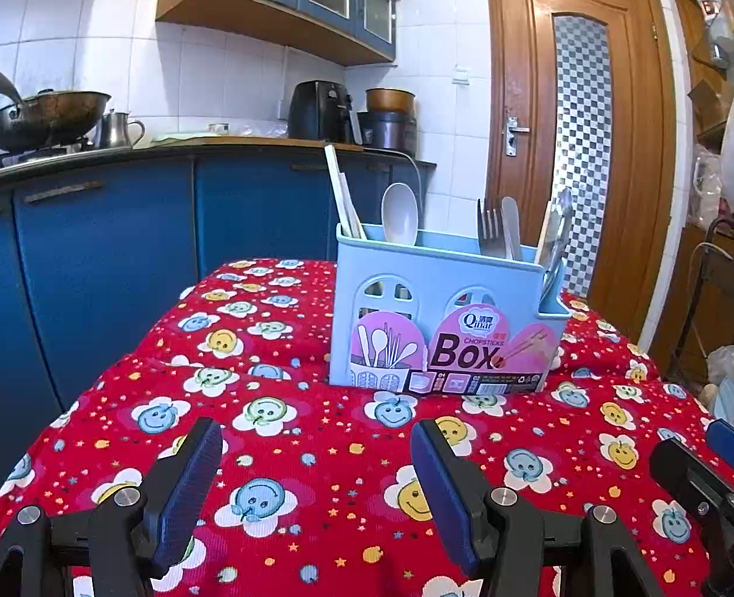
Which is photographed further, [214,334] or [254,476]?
[214,334]

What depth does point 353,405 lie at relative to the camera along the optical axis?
240 mm

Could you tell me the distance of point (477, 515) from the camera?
6.9 centimetres

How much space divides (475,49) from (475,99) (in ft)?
0.86

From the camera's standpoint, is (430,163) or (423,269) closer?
(423,269)

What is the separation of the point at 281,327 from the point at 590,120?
5.170 ft

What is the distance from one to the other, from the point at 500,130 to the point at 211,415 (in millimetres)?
1615

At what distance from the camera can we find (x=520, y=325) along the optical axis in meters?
0.25

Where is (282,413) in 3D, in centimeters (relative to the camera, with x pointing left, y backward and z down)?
(5.4, -22.6, 7.5)

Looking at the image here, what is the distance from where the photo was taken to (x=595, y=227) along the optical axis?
1331 millimetres

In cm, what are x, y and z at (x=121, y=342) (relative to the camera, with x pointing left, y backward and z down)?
(48.5, -60.1, 8.0)

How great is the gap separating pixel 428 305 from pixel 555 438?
0.13 metres

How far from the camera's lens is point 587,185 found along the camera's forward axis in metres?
1.30

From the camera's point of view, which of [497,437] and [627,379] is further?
[627,379]

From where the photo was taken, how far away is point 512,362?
26.4 centimetres

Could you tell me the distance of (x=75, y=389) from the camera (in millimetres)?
522

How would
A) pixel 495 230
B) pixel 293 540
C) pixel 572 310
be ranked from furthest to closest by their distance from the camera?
1. pixel 572 310
2. pixel 495 230
3. pixel 293 540

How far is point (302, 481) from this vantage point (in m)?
0.17

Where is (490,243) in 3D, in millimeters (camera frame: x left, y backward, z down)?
(-102, -286, -45)

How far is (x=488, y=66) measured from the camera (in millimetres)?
1353

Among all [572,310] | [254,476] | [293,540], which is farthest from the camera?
[572,310]

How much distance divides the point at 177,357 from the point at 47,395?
18.94 inches

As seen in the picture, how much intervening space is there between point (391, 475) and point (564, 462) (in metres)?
0.12
